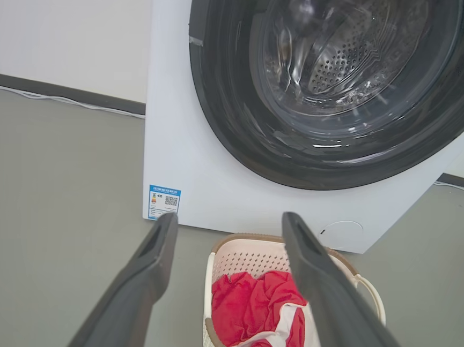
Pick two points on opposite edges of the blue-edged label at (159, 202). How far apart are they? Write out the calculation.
Real span ≈ 6.7 cm
Edge pixels: (148, 202), (179, 204)
Apparent span = √((179 - 148)² + (204 - 202)²) = 31 px
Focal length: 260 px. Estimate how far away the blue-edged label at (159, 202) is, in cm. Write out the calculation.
Depth = focal length × real span / apparent span = 260 × 6.7 / 31 = 56.2 cm
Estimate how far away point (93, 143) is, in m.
0.82
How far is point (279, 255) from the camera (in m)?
0.51
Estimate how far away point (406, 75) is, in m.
0.42
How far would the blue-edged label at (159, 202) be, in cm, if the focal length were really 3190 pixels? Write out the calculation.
Depth = focal length × real span / apparent span = 3190 × 6.7 / 31 = 689.5 cm
